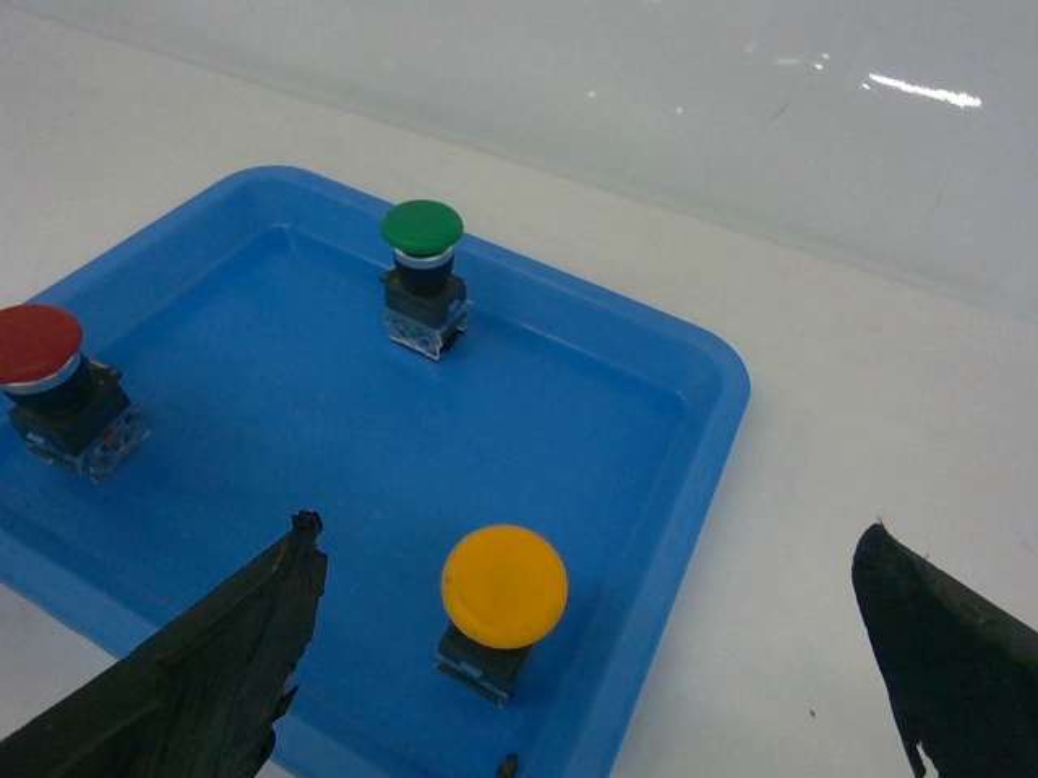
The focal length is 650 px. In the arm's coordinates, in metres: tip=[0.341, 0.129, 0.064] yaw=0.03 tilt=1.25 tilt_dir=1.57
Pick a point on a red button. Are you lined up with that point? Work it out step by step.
Red button: pixel (41, 336)
Going straight down, the gripper lands: below the picture
Error right in the picture ≈ -0.184 m
Error up in the picture ≈ 0.124 m
Picture right, in the arm's axes = (cos(yaw), sin(yaw)) = (cos(0.03), sin(0.03)) = (1.000, 0.030)
Picture up, in the arm's axes = (-sin(yaw), cos(yaw)) = (-0.030, 1.000)
Move = error right * picture right + error up * picture up = -0.184 * (1.000, 0.030) + 0.124 * (-0.030, 1.000) = (-0.188, 0.118) m
New position = tip + move = (0.341, 0.129) + (-0.188, 0.118) = (0.153, 0.247) m
Length of the move = sqrt((-0.188)^2 + 0.118^2) = 0.222 m
Lined up (within 0.02 m)? 0.222 >= 0.02, so no
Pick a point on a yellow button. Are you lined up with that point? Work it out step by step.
Yellow button: pixel (506, 587)
Going straight down, the gripper lands: below the picture
Error right in the picture ≈ -0.010 m
Error up in the picture ≈ 0.037 m
Picture right, in the arm's axes = (cos(yaw), sin(yaw)) = (cos(0.03), sin(0.03)) = (1.000, 0.030)
Picture up, in the arm's axes = (-sin(yaw), cos(yaw)) = (-0.030, 1.000)
Move = error right * picture right + error up * picture up = -0.010 * (1.000, 0.030) + 0.037 * (-0.030, 1.000) = (-0.011, 0.037) m
New position = tip + move = (0.341, 0.129) + (-0.011, 0.037) = (0.330, 0.166) m
Length of the move = sqrt((-0.011)^2 + 0.037^2) = 0.039 m
Lined up (within 0.02 m)? 0.039 >= 0.02, so no
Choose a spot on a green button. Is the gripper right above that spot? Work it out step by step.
Green button: pixel (419, 227)
Going straight down, the gripper lands: below the picture
Error right in the picture ≈ -0.057 m
Error up in the picture ≈ 0.205 m
Picture right, in the arm's axes = (cos(yaw), sin(yaw)) = (cos(0.03), sin(0.03)) = (1.000, 0.030)
Picture up, in the arm's axes = (-sin(yaw), cos(yaw)) = (-0.030, 1.000)
Move = error right * picture right + error up * picture up = -0.057 * (1.000, 0.030) + 0.205 * (-0.030, 1.000) = (-0.063, 0.203) m
New position = tip + move = (0.341, 0.129) + (-0.063, 0.203) = (0.278, 0.332) m
Length of the move = sqrt((-0.063)^2 + 0.203^2) = 0.213 m
Lined up (within 0.02 m)? 0.213 >= 0.02, so no
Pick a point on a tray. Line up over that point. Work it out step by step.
Tray: pixel (578, 417)
Going straight down, the gripper lands: below the picture
Error right in the picture ≈ 0.025 m
Error up in the picture ≈ 0.163 m
Picture right, in the arm's axes = (cos(yaw), sin(yaw)) = (cos(0.03), sin(0.03)) = (1.000, 0.030)
Picture up, in the arm's axes = (-sin(yaw), cos(yaw)) = (-0.030, 1.000)
Move = error right * picture right + error up * picture up = 0.025 * (1.000, 0.030) + 0.163 * (-0.030, 1.000) = (0.020, 0.164) m
New position = tip + move = (0.341, 0.129) + (0.020, 0.164) = (0.361, 0.293) m
Length of the move = sqrt(0.020^2 + 0.164^2) = 0.165 m
Lined up to begin with (within 0.02 m)? 0.165 >= 0.02, so no
